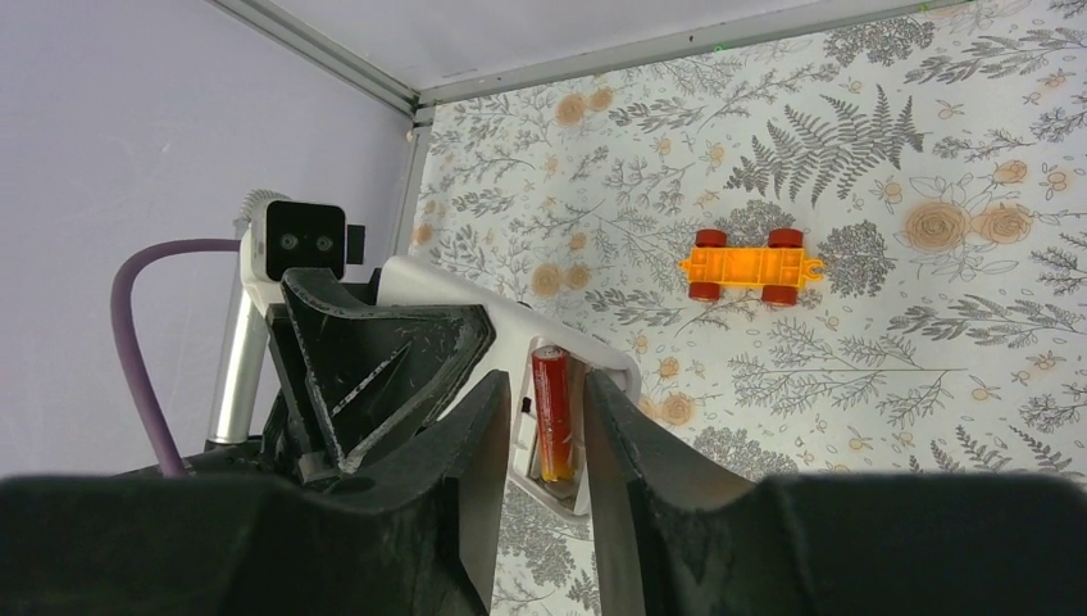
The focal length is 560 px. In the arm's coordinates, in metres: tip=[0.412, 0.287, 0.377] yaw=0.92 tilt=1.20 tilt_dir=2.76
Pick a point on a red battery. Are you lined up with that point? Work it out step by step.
Red battery: pixel (551, 412)
Where the gripper would land if it went straight down: (571, 386)
Error right in the image ≈ -0.006 m
Error up in the image ≈ -0.007 m
Image right, in the arm's axes = (cos(yaw), sin(yaw)) = (cos(0.92), sin(0.92)) = (0.606, 0.796)
Image up, in the arm's axes = (-sin(yaw), cos(yaw)) = (-0.796, 0.606)
Move = error right * image right + error up * image up = -0.006 * (0.606, 0.796) + (-0.007) * (-0.796, 0.606) = (0.002, -0.009) m
Goal = tip + move = (0.412, 0.287) + (0.002, -0.009) = (0.414, 0.278) m
Length of the move = sqrt(0.002^2 + (-0.009)^2) = 0.009 m
Lined up (within 0.02 m)? 0.009 < 0.02, so yes
